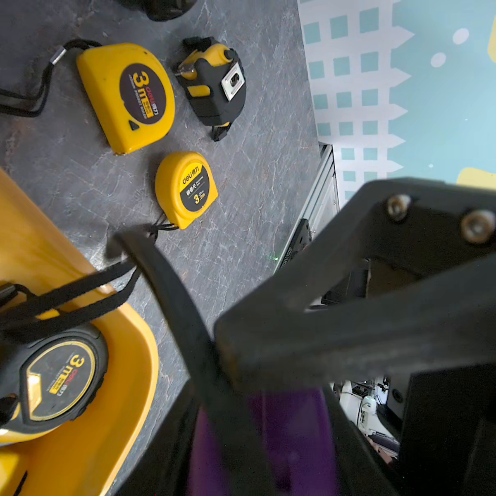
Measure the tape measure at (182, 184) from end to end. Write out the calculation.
True size ≈ 5.4 cm
Opposite edges: (163, 160), (204, 211)
Size in the image = sqrt((204 - 163)^2 + (211 - 160)^2) = 65 px
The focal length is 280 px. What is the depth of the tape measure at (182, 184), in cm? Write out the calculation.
Depth = focal length * true size / size in the image = 280 * 5.4 / 65 = 23.3 cm
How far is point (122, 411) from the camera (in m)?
0.178
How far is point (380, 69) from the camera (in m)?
0.460
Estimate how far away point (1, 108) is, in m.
0.145
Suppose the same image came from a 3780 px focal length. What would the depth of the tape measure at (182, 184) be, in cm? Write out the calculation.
Depth = focal length * true size / size in the image = 3780 * 5.4 / 65 = 314.0 cm
